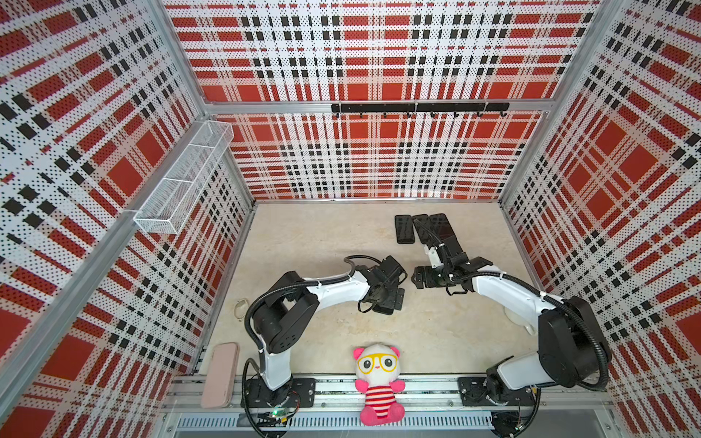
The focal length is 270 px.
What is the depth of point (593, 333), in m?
0.446
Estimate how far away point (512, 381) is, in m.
0.611
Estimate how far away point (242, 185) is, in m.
1.163
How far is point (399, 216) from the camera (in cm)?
115.0
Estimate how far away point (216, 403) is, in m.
0.710
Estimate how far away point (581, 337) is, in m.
0.466
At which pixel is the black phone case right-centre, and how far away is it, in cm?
(424, 226), 112.1 cm
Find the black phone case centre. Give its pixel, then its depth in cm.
(404, 223), 113.1 cm
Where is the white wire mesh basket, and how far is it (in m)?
(165, 210), 0.693 m
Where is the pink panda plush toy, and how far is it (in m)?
(378, 365), 0.722 m
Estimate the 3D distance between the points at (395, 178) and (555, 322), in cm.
88.4
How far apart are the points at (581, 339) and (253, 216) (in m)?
1.161
